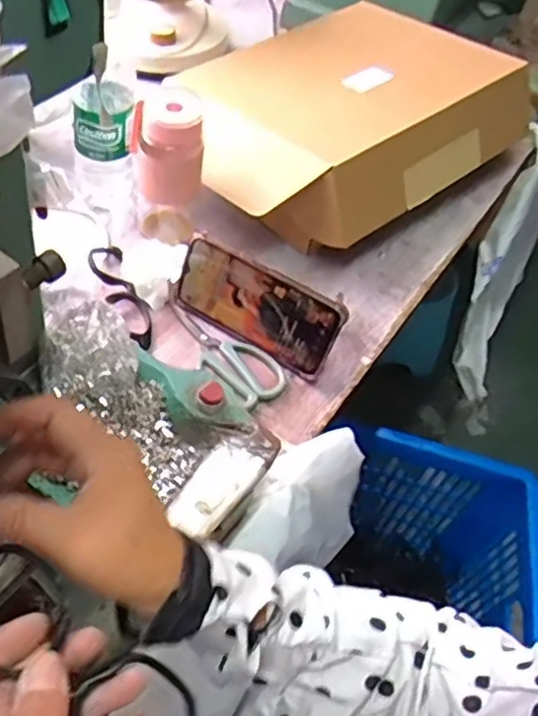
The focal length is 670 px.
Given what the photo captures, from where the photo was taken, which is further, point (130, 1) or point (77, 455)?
point (130, 1)

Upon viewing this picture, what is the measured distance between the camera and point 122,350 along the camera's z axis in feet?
1.717

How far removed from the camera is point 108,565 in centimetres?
28.6

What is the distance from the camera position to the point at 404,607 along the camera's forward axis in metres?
0.387

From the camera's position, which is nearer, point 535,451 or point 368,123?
point 368,123

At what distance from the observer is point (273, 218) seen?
2.490 ft

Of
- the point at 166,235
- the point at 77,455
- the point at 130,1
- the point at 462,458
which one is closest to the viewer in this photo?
the point at 77,455

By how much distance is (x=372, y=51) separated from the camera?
101.1 centimetres

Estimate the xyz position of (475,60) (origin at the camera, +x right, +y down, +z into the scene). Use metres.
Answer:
(0.256, -0.377, 0.925)

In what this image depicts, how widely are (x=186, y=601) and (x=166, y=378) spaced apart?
10.10 inches

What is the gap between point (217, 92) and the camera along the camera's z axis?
3.962ft

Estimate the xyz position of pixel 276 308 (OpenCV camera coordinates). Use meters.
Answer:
(0.004, -0.045, 0.631)

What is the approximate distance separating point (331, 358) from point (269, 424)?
0.338 ft

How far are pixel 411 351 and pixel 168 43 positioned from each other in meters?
0.921

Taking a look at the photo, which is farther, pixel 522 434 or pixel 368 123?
pixel 522 434

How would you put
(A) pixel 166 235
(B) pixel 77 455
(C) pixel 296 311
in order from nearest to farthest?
1. (B) pixel 77 455
2. (C) pixel 296 311
3. (A) pixel 166 235

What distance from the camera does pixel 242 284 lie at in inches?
25.00

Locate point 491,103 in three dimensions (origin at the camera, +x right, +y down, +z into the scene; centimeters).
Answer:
(27.6, -32.3, 92.3)

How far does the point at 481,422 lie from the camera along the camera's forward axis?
1664mm

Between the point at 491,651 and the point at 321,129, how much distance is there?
96.9 cm

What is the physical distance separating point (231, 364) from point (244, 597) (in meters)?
0.338

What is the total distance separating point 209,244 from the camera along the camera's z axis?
638 mm

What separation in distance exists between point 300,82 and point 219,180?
0.510 metres
